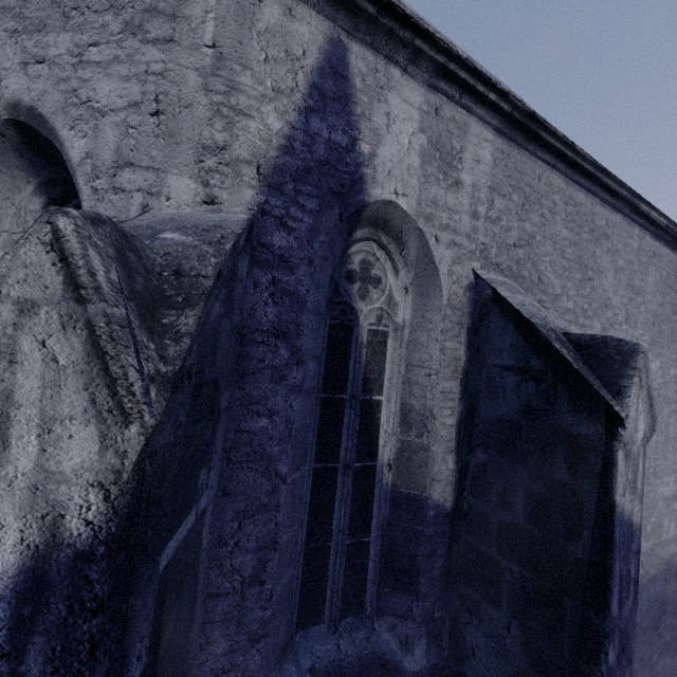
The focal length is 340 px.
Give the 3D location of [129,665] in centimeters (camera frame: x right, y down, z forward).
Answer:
(-67, 106, 109)

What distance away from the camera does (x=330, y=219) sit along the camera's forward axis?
2498 mm

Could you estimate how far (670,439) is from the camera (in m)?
5.85

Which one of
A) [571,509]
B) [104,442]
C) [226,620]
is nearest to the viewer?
[104,442]

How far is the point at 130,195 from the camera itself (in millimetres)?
2021

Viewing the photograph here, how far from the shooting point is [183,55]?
209cm

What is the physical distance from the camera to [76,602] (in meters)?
0.89

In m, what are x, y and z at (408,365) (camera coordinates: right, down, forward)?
(0.64, 0.25, 3.10)

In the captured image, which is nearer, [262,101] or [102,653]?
[102,653]

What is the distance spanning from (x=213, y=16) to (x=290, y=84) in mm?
571

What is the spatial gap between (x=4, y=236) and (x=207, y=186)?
181cm

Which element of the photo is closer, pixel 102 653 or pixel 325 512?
pixel 102 653

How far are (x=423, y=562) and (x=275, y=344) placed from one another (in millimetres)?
2375

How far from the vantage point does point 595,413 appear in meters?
2.37

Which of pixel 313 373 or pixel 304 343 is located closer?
pixel 304 343

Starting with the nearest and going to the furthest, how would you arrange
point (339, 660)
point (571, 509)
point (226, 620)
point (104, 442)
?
point (104, 442)
point (226, 620)
point (571, 509)
point (339, 660)

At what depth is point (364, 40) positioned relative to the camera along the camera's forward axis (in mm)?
2609

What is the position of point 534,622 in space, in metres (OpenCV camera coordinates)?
(1.47, 2.12, 2.53)

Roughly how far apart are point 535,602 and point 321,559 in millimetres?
1653

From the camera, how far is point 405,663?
2.89 m

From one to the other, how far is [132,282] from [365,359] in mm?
2132

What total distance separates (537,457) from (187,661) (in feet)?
8.67

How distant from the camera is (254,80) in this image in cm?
221
